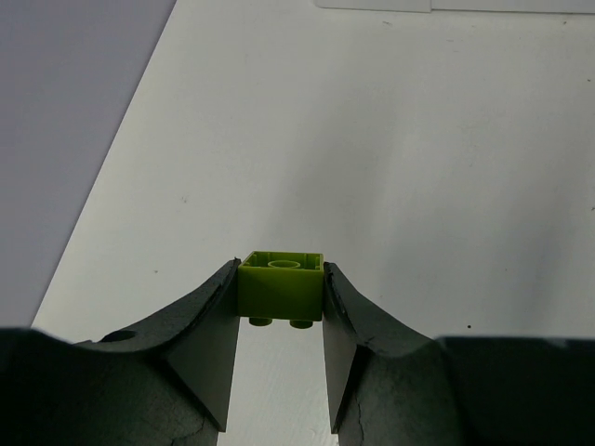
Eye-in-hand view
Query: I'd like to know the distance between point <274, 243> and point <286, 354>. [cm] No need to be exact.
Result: 10 centimeters
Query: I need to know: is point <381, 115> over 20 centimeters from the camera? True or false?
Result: True
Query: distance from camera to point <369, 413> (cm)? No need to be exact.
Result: 6 centimeters
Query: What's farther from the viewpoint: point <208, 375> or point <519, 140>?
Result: Point <519, 140>
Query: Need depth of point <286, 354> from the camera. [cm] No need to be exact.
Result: 32 centimeters
